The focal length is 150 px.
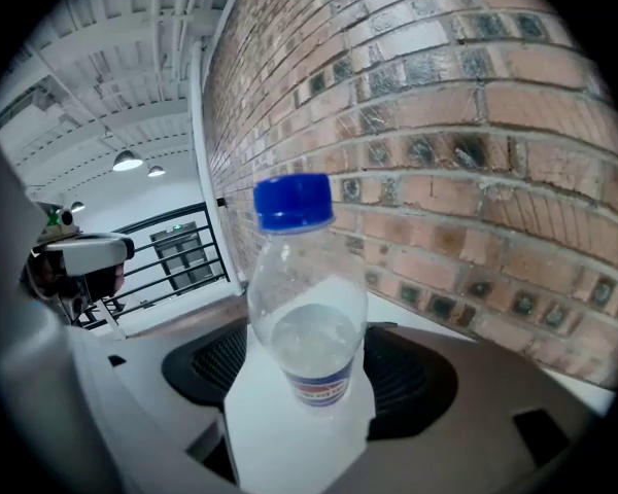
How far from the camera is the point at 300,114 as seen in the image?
1.024 feet

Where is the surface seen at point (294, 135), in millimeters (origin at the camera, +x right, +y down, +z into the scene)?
(-37, -294, 354)

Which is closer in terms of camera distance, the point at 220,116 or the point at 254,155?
the point at 254,155

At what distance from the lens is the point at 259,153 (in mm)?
531

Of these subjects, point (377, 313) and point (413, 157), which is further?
point (377, 313)

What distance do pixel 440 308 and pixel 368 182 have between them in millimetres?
254

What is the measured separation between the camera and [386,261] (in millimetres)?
280

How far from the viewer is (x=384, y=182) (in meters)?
0.23

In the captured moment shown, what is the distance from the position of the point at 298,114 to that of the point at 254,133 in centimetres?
29.3

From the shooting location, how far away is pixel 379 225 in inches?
10.58

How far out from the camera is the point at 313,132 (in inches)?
11.97

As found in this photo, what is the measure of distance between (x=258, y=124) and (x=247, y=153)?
17.7 cm

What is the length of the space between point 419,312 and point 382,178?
0.25 m

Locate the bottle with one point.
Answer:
[308,325]

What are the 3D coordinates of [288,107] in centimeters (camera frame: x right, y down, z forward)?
(-5.0, -37.3, 32.9)

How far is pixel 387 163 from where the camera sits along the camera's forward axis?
0.711 feet

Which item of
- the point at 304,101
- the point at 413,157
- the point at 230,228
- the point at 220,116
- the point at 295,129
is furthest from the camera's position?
the point at 230,228

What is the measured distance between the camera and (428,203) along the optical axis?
7.51 inches
